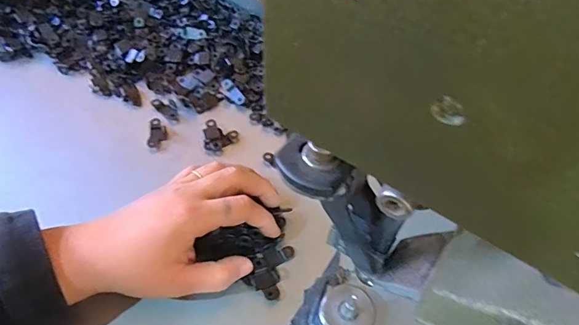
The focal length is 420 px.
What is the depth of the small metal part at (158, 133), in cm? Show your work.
Edge pixels: (157, 118), (152, 149)
Actual size ≈ 3.0 cm
Apparent size = sqrt((157 - 152)^2 + (149 - 118)^2) = 31 px
Distance = focal length * actual size / apparent size = 420 * 3.0 / 31 = 40.6 cm
